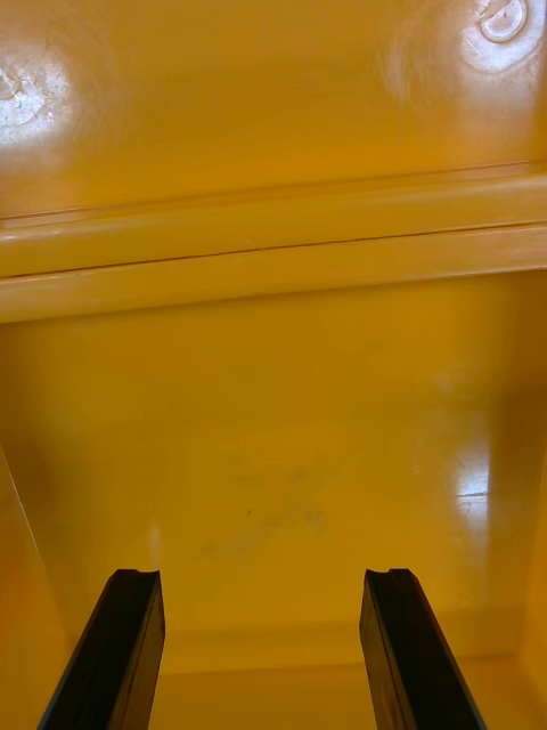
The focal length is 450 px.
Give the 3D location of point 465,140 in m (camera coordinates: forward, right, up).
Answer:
(0.196, 0.089, 0.099)

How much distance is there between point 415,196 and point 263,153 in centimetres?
8.2

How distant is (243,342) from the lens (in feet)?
0.748

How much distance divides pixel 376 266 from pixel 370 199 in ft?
0.071

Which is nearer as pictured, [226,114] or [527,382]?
[226,114]

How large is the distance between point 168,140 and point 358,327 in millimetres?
123

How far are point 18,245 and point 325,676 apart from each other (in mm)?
321

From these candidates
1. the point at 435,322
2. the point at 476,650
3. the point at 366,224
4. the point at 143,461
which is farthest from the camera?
the point at 476,650

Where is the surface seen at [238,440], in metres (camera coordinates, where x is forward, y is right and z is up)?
(0.247, -0.014, -0.042)

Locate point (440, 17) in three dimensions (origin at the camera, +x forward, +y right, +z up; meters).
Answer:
(0.181, 0.072, 0.141)

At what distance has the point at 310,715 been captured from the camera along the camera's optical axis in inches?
11.31

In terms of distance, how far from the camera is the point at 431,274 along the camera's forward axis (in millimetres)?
152

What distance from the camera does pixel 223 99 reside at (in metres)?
0.191

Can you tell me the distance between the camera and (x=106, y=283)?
6.01 inches

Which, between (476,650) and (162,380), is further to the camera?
(476,650)

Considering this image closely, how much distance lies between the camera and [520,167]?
19.8 cm

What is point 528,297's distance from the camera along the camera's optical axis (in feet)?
0.726

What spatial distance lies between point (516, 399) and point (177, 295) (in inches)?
7.52

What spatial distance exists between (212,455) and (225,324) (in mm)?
75

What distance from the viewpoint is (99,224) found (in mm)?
149

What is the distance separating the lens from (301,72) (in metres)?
0.187

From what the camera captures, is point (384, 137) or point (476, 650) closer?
point (384, 137)

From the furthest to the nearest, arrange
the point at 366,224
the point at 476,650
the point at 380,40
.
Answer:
the point at 476,650 → the point at 380,40 → the point at 366,224
